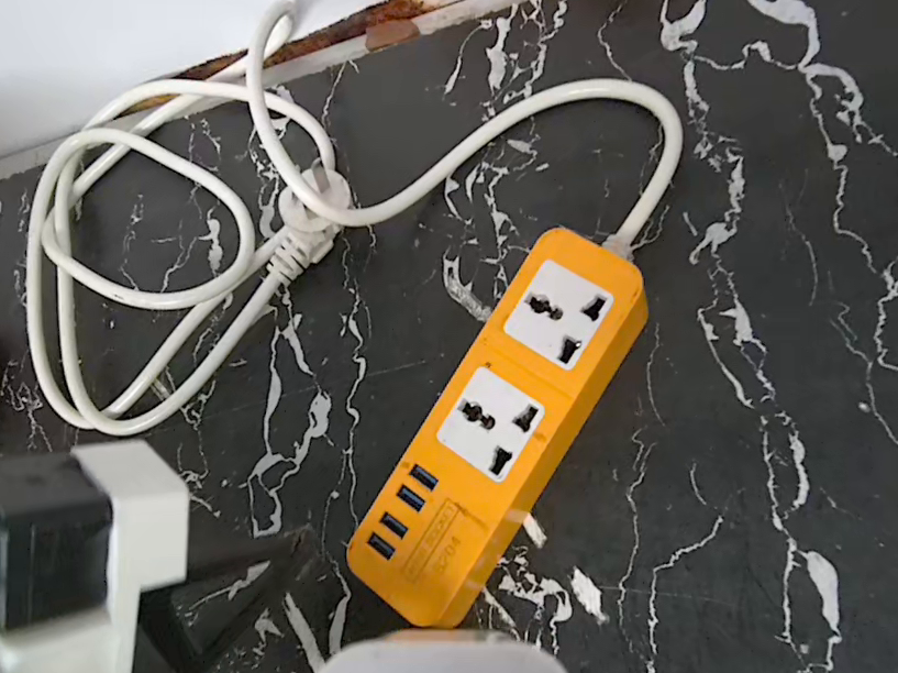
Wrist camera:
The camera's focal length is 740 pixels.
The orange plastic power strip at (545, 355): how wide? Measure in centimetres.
5.4
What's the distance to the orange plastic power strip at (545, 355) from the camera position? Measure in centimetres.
29.8
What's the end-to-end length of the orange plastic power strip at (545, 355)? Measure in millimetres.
159
